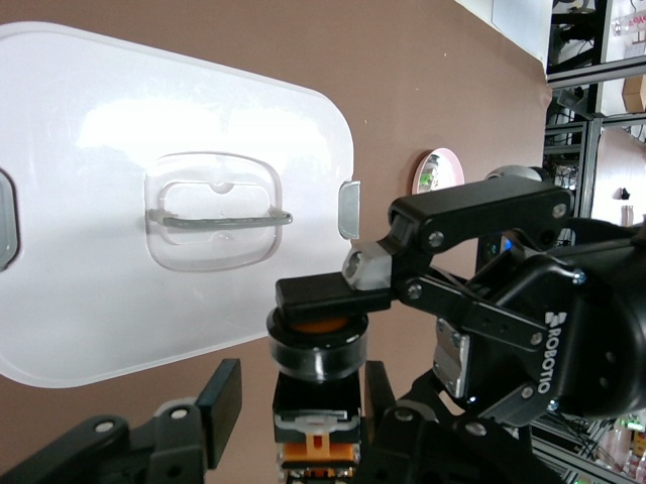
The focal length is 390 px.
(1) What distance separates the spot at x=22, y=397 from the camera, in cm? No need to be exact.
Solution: I'd say 37 centimeters.
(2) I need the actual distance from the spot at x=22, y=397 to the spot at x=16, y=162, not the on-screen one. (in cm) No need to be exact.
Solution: The distance is about 26 centimeters.
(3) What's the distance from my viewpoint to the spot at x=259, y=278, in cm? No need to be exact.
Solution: Roughly 36 centimeters.
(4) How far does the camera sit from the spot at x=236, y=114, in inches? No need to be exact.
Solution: 13 inches or so.
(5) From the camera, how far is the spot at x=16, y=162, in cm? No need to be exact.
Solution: 23 centimeters or so.
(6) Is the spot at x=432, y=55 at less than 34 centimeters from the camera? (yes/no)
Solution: no
